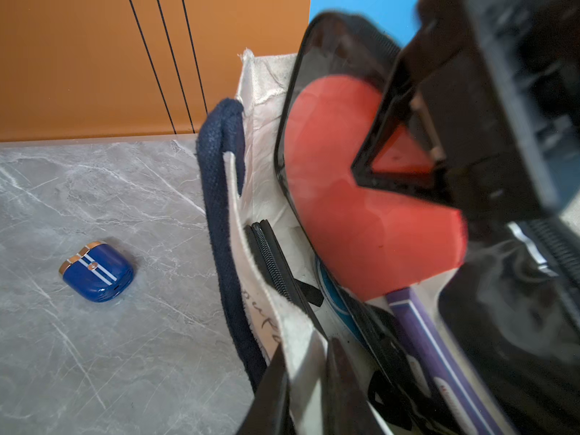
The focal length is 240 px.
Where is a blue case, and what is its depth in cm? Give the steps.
Position in the image: (96, 272)
Edge pixels: (78, 253), (118, 293)
Apparent size = √((118 - 78)² + (293 - 253)²) = 57 px
Actual size ≈ 6.7 cm
Distance from the camera = focal length · actual size / apparent size = 240 · 6.7 / 57 = 28.2 cm
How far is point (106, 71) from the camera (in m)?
0.41
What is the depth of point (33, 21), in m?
0.35
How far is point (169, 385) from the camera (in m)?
0.26
